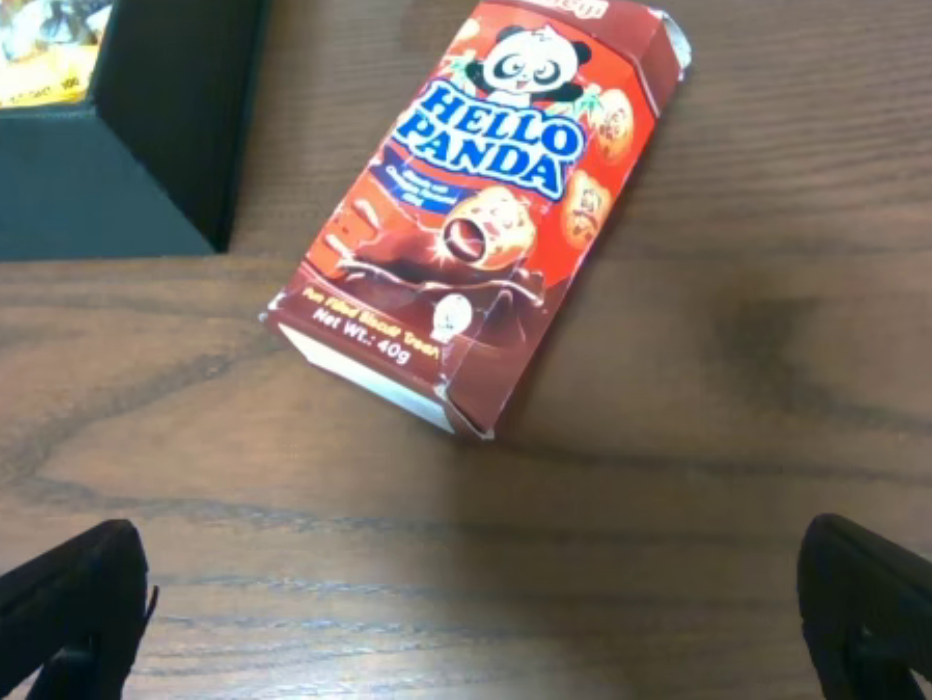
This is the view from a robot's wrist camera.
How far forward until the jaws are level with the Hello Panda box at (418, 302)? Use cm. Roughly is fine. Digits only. 9
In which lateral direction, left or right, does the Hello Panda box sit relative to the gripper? left
